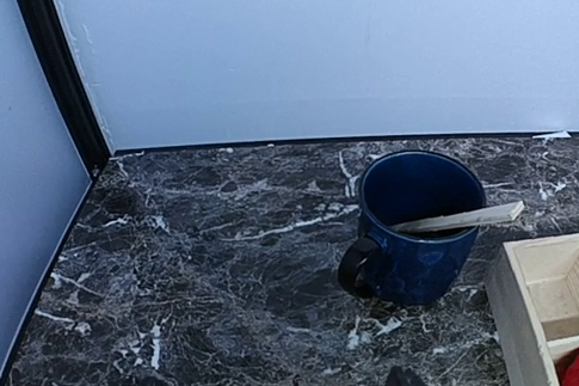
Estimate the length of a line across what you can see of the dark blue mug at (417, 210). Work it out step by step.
Actual span ~ 11.4 cm
Edge pixels: (395, 303), (432, 153)
Apparent span = sqrt((432 - 395)**2 + (303 - 153)**2) = 154 px
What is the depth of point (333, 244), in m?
0.349
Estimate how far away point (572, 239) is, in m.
0.249
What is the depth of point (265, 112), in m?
0.482
